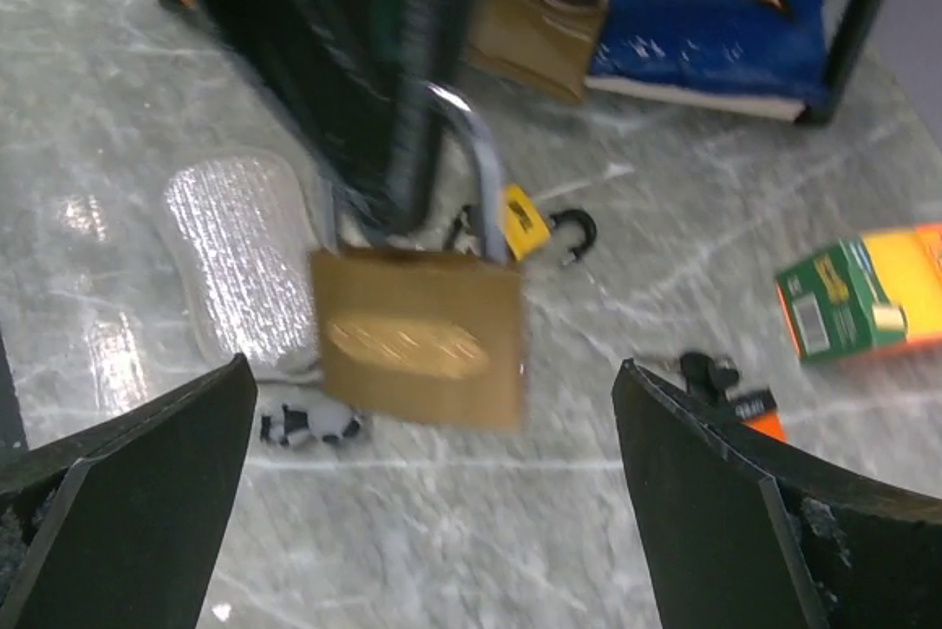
Query: Is the pointing axis of your fingers within 3 cm of the big brass padlock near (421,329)? (Y/N)
Result: Y
